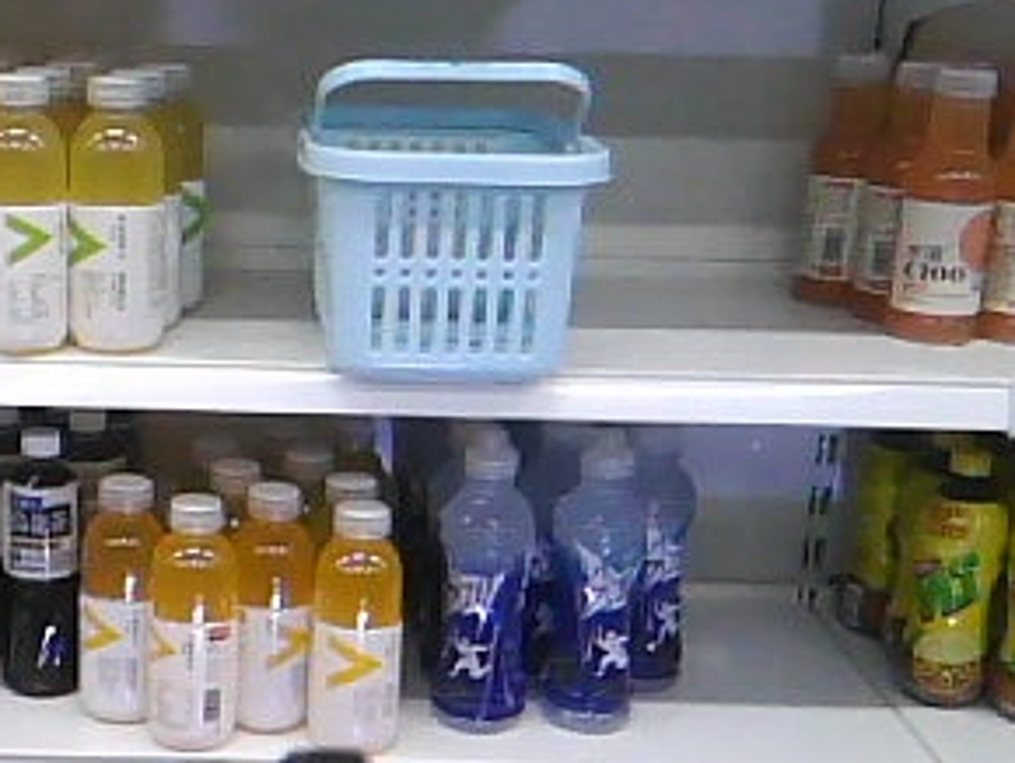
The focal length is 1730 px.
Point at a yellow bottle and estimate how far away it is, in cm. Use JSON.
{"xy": [278, 565], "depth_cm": 125.3}
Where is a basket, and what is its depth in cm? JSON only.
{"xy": [449, 208], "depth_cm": 109.1}
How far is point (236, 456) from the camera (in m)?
1.352
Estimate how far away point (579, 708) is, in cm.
131.4
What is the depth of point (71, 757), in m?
1.257
